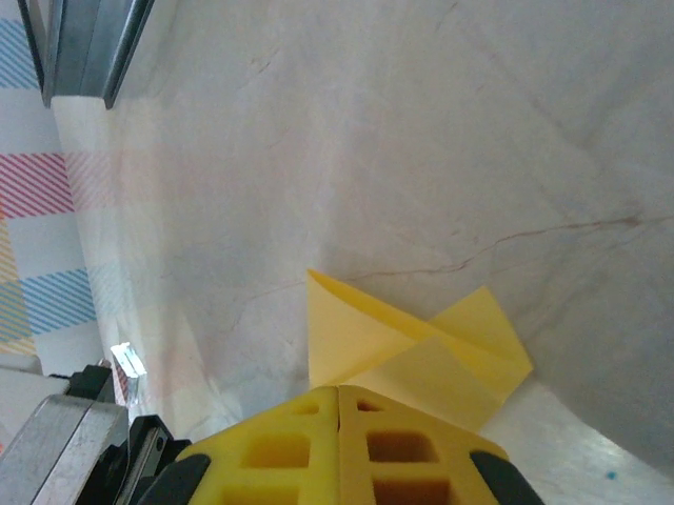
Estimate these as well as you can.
Query: depth of the spot at pixel (621, 107)
Report lengths in centimeters. Digits only.
Result: 7.1
Query: For this image, determine the depth of the spot at pixel (177, 42). Report lengths in centimeters. Digits only.
Result: 20.3
Query: Answer this for the image: the spot at pixel (457, 432) closer to the camera than the spot at pixel (519, 305)?
Result: yes
